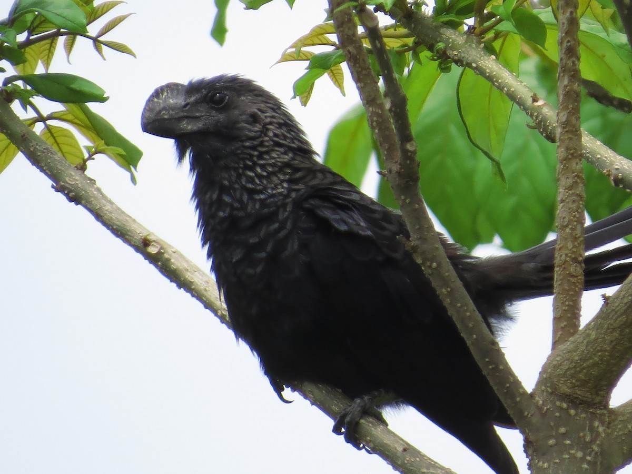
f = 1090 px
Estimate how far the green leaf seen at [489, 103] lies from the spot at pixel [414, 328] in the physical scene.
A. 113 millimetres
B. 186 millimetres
A.
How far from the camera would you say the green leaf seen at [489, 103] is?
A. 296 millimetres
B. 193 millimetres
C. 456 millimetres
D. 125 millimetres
C.
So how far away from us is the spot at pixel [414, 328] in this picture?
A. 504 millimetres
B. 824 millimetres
A.
